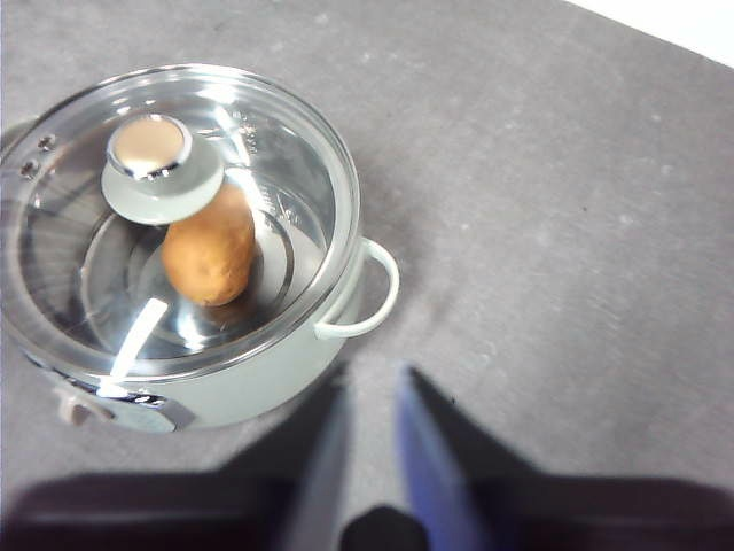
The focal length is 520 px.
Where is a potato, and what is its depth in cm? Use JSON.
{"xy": [210, 246], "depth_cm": 36.1}
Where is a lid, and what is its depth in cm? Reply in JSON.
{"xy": [93, 307], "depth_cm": 39.6}
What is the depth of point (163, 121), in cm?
29.6
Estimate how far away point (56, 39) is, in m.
0.59
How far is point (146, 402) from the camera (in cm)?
30.5
